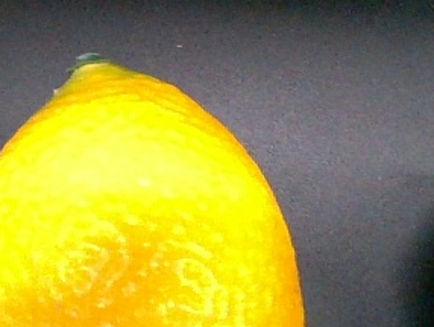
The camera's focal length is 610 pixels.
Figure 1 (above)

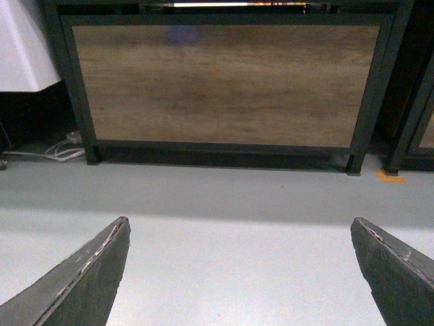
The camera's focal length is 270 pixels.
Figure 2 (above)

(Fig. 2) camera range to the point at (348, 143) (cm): 102.8
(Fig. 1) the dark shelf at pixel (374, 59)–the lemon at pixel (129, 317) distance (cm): 9.9
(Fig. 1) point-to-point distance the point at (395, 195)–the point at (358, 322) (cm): 3.2
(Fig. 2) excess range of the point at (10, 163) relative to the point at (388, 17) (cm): 36.7
